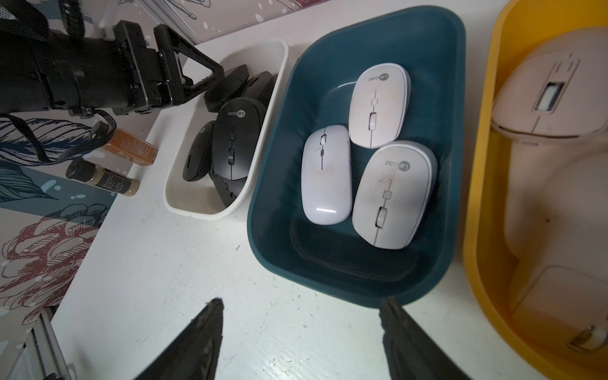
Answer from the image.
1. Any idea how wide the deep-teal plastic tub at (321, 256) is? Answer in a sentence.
For the deep-teal plastic tub at (321, 256), the width is 165 millimetres.
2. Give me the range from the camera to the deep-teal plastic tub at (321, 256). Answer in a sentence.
Looking through the camera, the deep-teal plastic tub at (321, 256) is about 221 millimetres away.
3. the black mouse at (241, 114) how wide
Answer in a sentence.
From the image, the width of the black mouse at (241, 114) is estimated at 53 millimetres.
